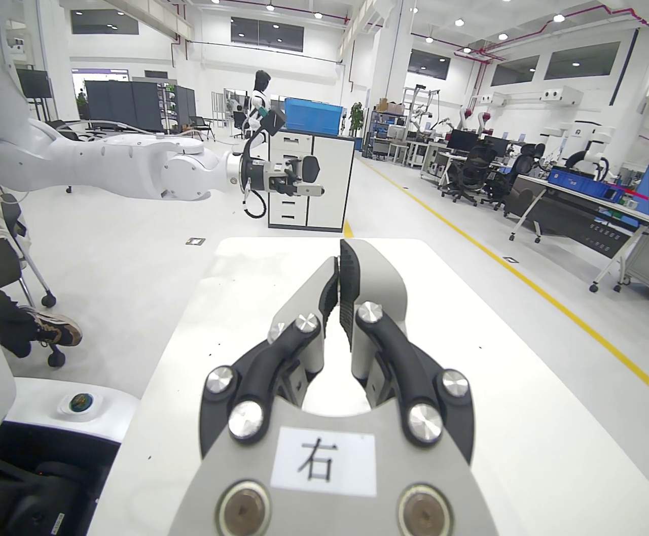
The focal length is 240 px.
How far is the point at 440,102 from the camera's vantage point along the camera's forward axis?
19.178 ft

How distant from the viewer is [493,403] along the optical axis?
308mm

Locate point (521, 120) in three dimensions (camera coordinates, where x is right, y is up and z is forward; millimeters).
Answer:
(4327, 3117, 5206)

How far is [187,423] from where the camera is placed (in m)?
0.265

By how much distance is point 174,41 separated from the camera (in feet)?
16.926

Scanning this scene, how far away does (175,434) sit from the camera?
25.4 centimetres

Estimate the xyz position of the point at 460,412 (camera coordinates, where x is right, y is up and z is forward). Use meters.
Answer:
(0.034, -0.040, 0.061)

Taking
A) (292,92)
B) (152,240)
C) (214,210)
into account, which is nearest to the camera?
(152,240)

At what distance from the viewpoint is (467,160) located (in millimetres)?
3977

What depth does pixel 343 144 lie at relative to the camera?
6.445 ft

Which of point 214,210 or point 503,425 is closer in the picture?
point 503,425

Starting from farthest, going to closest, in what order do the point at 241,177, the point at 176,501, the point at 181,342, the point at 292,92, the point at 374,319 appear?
1. the point at 292,92
2. the point at 241,177
3. the point at 181,342
4. the point at 176,501
5. the point at 374,319

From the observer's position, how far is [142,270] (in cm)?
163.7

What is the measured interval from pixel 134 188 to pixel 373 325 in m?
0.504

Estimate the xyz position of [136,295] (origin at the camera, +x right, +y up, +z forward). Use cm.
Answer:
(-117.9, -22.8, 140.4)

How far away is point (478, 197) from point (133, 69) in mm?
7947

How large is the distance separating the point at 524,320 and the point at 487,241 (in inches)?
54.21

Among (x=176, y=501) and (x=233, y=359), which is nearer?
(x=176, y=501)

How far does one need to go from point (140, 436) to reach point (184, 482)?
0.079 meters

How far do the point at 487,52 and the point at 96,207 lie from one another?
849.8cm

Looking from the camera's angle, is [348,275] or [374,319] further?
[348,275]

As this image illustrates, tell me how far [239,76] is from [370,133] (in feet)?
11.753

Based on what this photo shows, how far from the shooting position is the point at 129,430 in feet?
0.823
